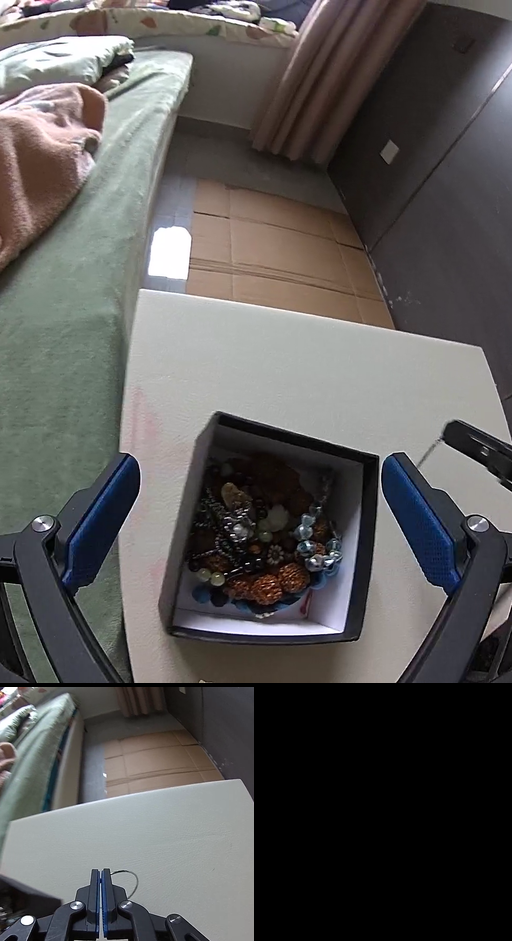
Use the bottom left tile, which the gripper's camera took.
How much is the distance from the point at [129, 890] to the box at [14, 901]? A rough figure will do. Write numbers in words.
one hundred fifty-eight millimetres

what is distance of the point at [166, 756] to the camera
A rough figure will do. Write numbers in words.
nine hundred thirty-seven millimetres

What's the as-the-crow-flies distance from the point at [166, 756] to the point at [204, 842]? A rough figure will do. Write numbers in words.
eight hundred seventy millimetres

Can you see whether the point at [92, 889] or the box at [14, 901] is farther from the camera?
the box at [14, 901]

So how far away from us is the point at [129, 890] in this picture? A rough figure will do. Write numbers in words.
one hundred sixty-seven millimetres

